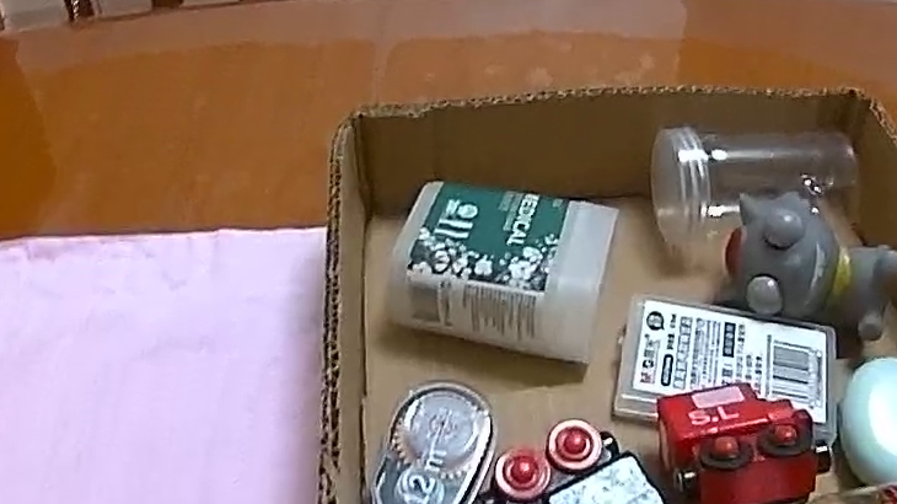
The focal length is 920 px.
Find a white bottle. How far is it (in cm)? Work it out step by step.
Location: (506, 272)
Opposite edges: (394, 249), (601, 287)
Span in the image = √((601 − 394)² + (287 − 249)²) = 210 px
Real span ≈ 8.1 cm
Distance = focal length × real span / span in the image = 920 × 8.1 / 210 = 35.5 cm
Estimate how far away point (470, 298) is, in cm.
34.5
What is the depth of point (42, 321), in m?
0.415
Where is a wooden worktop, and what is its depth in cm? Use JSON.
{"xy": [199, 116], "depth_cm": 51.7}
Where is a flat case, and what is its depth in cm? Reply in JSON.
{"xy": [728, 362], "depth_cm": 34.1}
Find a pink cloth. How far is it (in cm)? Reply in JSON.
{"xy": [101, 423], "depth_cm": 37.4}
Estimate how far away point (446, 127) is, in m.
0.397
